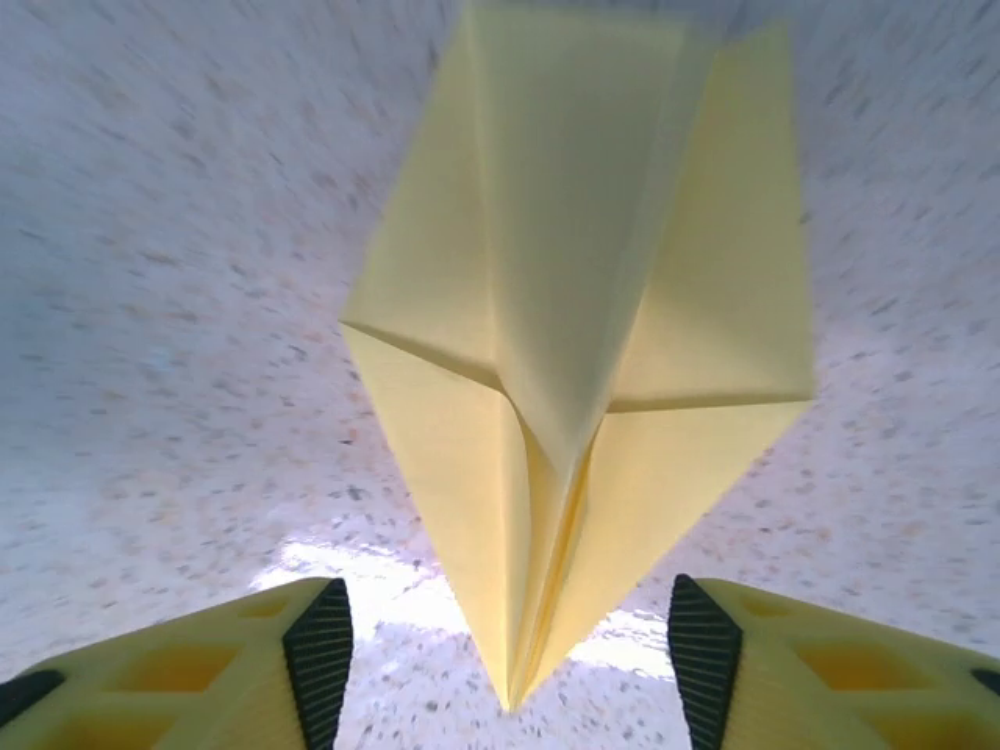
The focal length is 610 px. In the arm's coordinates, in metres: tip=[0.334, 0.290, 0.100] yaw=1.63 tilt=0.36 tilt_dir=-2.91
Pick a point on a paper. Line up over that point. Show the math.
Paper: pixel (511, 391)
Spot straight below the gripper: (527, 482)
Offset right in the picture ≈ -0.005 m
Offset up in the picture ≈ 0.023 m
Picture right, in the arm's axes = (cos(yaw), sin(yaw)) = (cos(1.63), sin(1.63)) = (-0.059, 0.998)
Picture up, in the arm's axes = (-sin(yaw), cos(yaw)) = (-0.998, -0.059)
Move = offset right × picture right + offset up × picture up = -0.005 × (-0.059, 0.998) + 0.023 × (-0.998, -0.059) = (-0.023, -0.006) m
Goal = tip + move = (0.334, 0.290) + (-0.023, -0.006) = (0.311, 0.284) m
Length of the move = √((-0.023)² + (-0.006)²) = 0.024 m
Lined up to begin with (within 0.02 m)? 0.024 ≥ 0.02, so no
